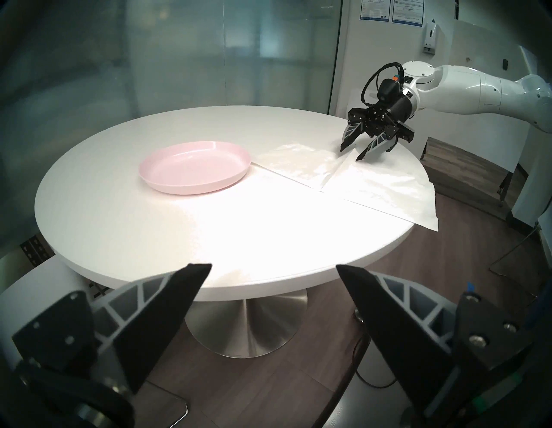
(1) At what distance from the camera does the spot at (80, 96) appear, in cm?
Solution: 58cm
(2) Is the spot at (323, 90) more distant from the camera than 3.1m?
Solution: no
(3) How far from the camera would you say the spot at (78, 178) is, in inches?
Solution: 13in
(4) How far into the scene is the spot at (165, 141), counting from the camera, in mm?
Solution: 479mm
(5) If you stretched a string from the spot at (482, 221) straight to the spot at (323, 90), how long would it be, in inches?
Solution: 73in
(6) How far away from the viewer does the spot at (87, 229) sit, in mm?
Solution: 222mm
